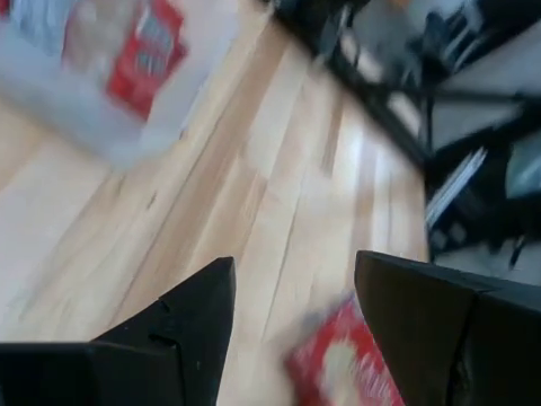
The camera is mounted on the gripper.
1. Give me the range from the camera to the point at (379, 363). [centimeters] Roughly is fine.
37 centimeters.
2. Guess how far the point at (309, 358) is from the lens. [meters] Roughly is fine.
0.32 meters.
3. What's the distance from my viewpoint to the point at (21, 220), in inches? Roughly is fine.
8 inches.
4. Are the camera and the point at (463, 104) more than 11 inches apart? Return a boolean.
True
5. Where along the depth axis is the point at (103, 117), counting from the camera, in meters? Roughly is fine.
0.23 meters.
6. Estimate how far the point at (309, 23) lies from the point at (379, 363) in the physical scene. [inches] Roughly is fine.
19 inches.
